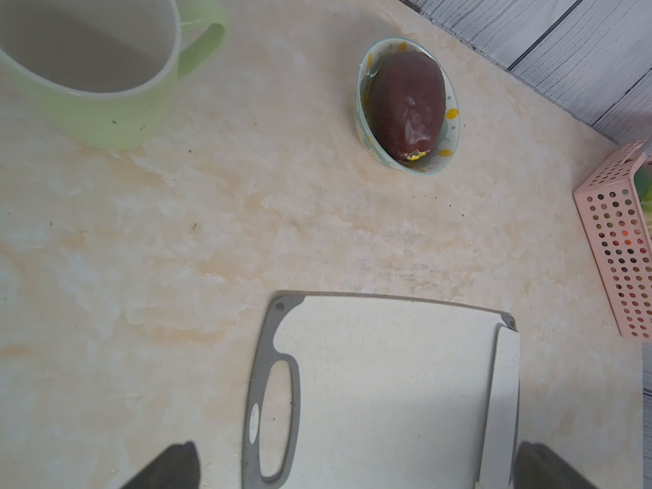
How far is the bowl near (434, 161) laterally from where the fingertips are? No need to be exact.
right: 9 centimeters
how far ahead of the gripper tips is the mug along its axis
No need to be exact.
16 centimeters
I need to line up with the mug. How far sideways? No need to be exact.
left: 15 centimeters
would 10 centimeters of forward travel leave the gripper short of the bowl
yes
